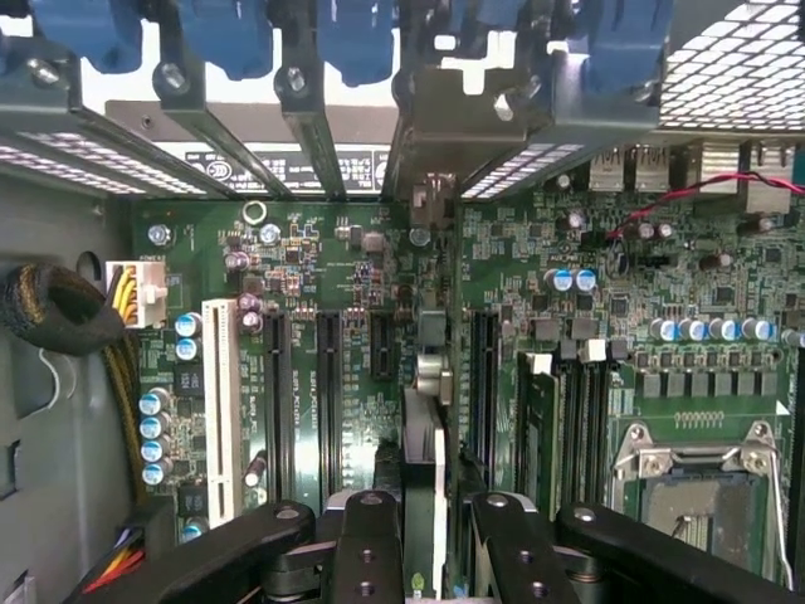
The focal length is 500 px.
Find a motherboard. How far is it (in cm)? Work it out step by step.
Location: (624, 374)
Edge pixels: (142, 354), (794, 391)
Apparent size = √((794 − 142)² + (391 − 354)²) = 653 px
Real size ≈ 27.3 cm
Depth = focal length × real size ÷ apparent size = 500 × 27.3 ÷ 653 = 20.9 cm
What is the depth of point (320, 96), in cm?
8.6
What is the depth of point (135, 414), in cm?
19.1
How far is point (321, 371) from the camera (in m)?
0.20
